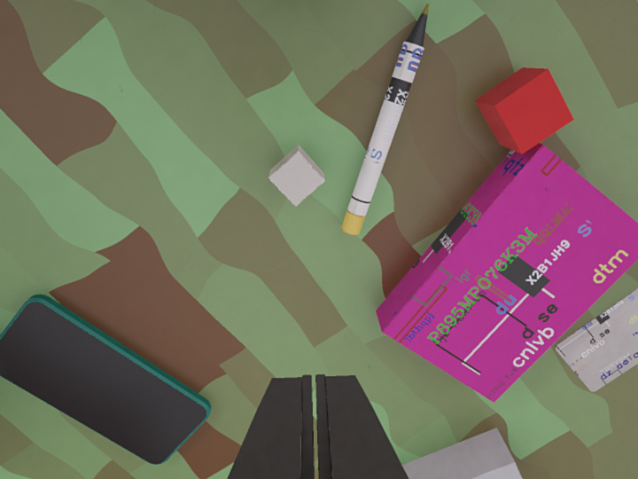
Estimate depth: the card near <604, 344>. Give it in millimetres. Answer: around 344 mm
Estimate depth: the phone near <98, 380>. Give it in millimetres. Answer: around 331 mm
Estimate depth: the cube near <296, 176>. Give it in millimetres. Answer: around 272 mm
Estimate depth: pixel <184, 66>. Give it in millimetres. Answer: around 270 mm
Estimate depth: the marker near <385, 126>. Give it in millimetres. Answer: around 274 mm
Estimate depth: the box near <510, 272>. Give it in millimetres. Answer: around 291 mm
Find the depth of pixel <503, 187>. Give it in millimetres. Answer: around 275 mm
